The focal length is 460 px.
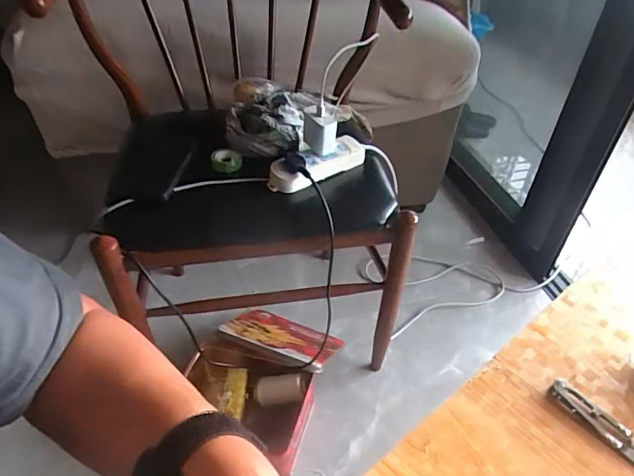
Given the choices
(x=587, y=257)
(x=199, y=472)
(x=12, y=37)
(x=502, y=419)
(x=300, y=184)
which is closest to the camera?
(x=199, y=472)

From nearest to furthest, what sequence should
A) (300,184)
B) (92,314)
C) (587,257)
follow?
(92,314) → (300,184) → (587,257)

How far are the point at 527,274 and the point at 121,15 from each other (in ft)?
3.868

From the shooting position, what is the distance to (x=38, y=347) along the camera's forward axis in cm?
26.6

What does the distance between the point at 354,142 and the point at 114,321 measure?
0.568 meters

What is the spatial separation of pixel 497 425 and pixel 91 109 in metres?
0.854

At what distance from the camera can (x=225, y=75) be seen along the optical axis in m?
0.926

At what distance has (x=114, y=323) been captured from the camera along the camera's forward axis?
0.312 metres

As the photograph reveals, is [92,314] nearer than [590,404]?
Yes

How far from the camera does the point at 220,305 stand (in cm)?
77.6

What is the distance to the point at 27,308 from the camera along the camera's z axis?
0.262 metres

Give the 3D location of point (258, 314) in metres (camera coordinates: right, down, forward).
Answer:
(-0.129, 0.179, 1.050)

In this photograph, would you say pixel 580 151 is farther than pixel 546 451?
Yes

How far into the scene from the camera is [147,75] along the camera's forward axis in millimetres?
1226

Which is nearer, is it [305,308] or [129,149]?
[129,149]

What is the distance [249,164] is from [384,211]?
0.229m

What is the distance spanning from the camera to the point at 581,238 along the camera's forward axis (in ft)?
5.451

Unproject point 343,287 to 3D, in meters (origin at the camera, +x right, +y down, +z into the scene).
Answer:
(0.049, 0.091, 0.812)

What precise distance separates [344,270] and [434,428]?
916mm

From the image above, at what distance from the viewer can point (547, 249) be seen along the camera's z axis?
1183mm

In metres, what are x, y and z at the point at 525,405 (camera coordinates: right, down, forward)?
(0.182, 0.146, 0.375)

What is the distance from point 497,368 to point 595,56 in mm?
894

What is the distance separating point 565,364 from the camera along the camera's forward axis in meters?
0.408
